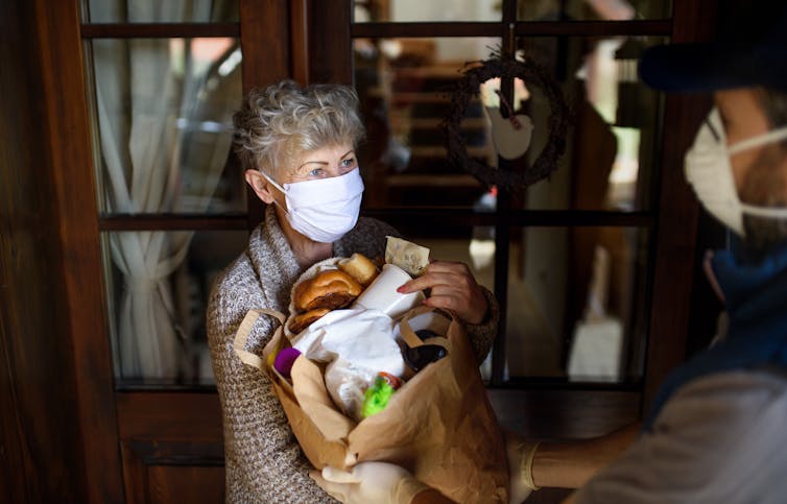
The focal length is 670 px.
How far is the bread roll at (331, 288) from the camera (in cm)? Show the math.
Endpoints: (292, 300), (362, 286)
Real size ≈ 13.2 cm
Size in the image = √((362 - 292)² + (300 - 286)²) = 71 px
Distance from the camera = focal length × real size / size in the image = 670 × 13.2 / 71 = 124.6 cm
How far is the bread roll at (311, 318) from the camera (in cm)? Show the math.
Endpoints: (292, 332), (327, 308)
Real size ≈ 7.8 cm
Size in the image = √((327 - 292)² + (332 - 308)²) = 42 px
Distance from the camera = focal length × real size / size in the image = 670 × 7.8 / 42 = 124.4 cm
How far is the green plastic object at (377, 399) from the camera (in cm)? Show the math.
Endpoints: (387, 375), (363, 418)
Real size ≈ 8.1 cm
Size in the image = √((387 - 363)² + (418 - 375)²) = 49 px
Distance from the camera = focal length × real size / size in the image = 670 × 8.1 / 49 = 110.8 cm
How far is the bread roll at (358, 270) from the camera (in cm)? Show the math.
Endpoints: (343, 258), (373, 280)
Real size ≈ 7.3 cm
Size in the image = √((373 - 343)² + (280 - 258)²) = 37 px
Distance from the camera = focal length × real size / size in the image = 670 × 7.3 / 37 = 132.2 cm
